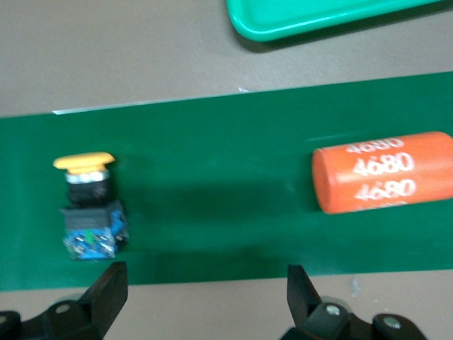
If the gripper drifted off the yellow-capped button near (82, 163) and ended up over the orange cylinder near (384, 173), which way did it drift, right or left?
right
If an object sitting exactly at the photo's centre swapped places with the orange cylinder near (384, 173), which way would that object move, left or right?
right
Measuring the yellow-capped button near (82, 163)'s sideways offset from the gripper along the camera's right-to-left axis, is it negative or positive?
positive
